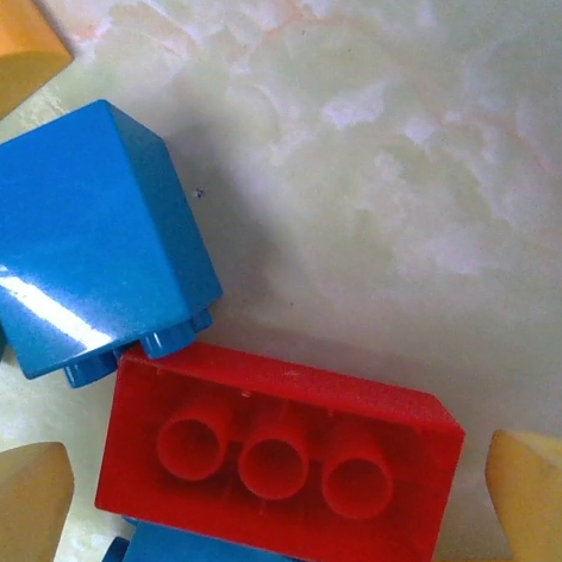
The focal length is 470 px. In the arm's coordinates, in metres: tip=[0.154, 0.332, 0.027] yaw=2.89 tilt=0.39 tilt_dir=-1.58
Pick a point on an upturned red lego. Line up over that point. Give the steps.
Upturned red lego: at (283, 450)
Where the gripper would land: (277, 458)
Offset right in the picture ≈ 0.001 m
Offset up in the picture ≈ 0.002 m
Picture right, in the arm's axes = (cos(yaw), sin(yaw)) = (cos(2.89), sin(2.89)) = (-0.969, 0.249)
Picture up, in the arm's axes = (-sin(yaw), cos(yaw)) = (-0.249, -0.969)
Move = offset right × picture right + offset up × picture up = 0.001 × (-0.969, 0.249) + 0.002 × (-0.249, -0.969) = (-0.001, -0.002) m
Target = tip + move = (0.154, 0.332) + (-0.001, -0.002) = (0.153, 0.330) m
Distance to move = √((-0.001)² + (-0.002)²) = 0.002 m
Lined up before the move (within 0.02 m)? 0.002 < 0.02, so yes
